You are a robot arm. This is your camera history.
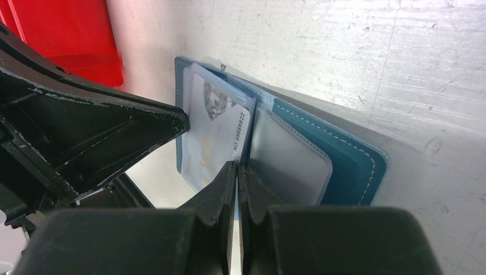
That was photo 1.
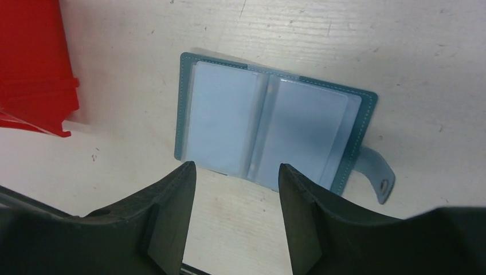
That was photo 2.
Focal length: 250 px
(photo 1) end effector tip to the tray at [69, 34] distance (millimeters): 217
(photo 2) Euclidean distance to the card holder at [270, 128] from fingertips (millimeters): 69
